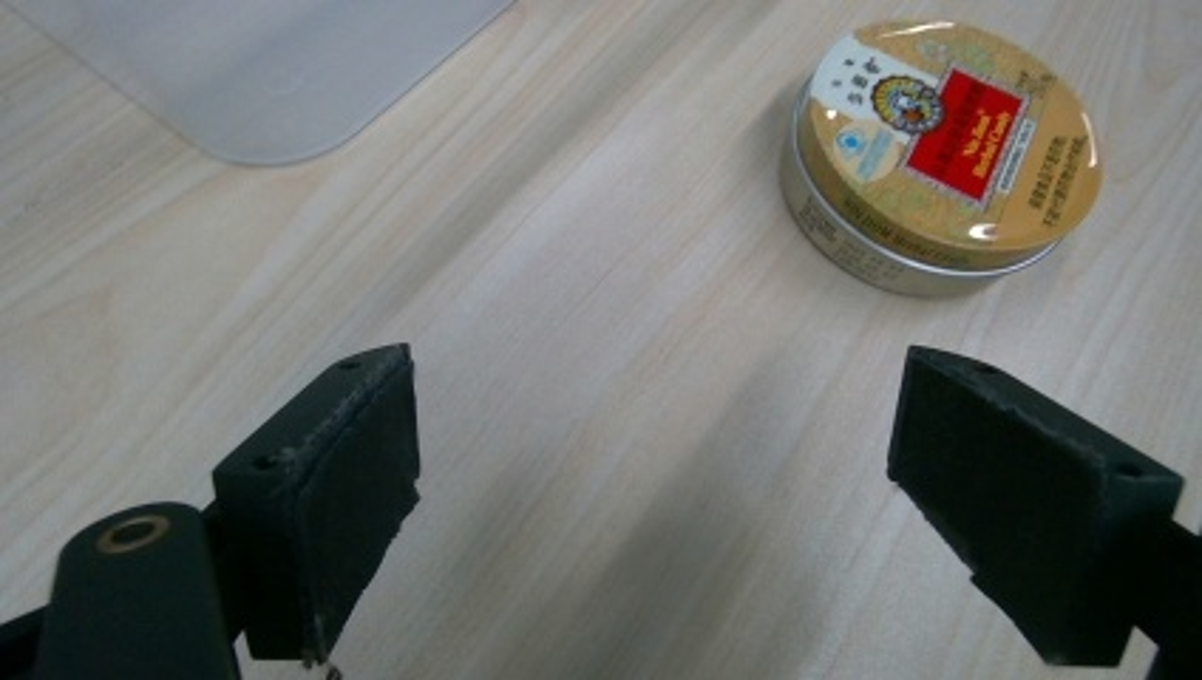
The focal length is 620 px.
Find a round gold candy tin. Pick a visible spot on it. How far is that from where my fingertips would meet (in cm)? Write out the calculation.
Where the fingertips would meet: pixel (653, 381), depth ≈ 11.4 cm
Round gold candy tin: pixel (939, 165), depth ≈ 14.0 cm
Ahead = object depth - fingertip depth = 14.0 - 11.4 = 2.6 cm
Right of the fingertips ≈ 6.8 cm
Down from the fingertips ≈ -4.7 cm
Distance = sqrt(ahead^2 + right^2 + down^2) = sqrt(2.6^2 + 6.8^2 + (-4.7)^2) = 8.7 cm
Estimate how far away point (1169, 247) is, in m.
0.165
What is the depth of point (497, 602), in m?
0.123
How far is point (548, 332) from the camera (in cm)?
14.5
